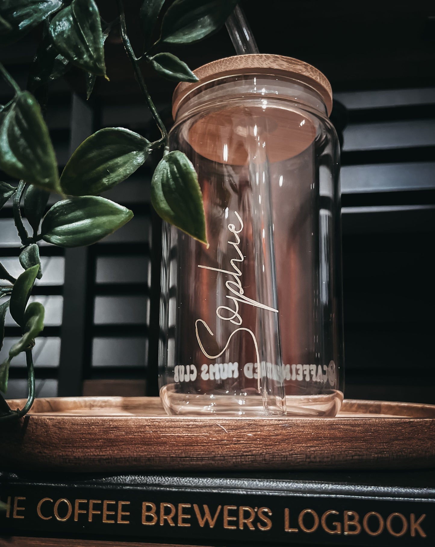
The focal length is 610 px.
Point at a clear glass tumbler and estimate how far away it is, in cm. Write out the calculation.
Location: (254, 245)
Opposite edges: (249, 415), (260, 54)
Size in pixels = √((260 - 249)² + (415 - 54)²) = 361 px
Actual size ≈ 15.9 cm
Depth = focal length · actual size / size in pixels = 610 · 15.9 / 361 = 26.9 cm
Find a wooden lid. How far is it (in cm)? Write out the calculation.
Location: (256, 68)
Opposite edges: (178, 83), (324, 75)
Size in pixels = √((324 - 178)² + (83 - 75)²) = 146 px
Actual size ≈ 6.1 cm
Depth = focal length · actual size / size in pixels = 610 · 6.1 / 146 = 25.5 cm
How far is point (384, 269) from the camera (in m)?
0.385
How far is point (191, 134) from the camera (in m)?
0.280
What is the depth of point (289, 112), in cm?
27.1
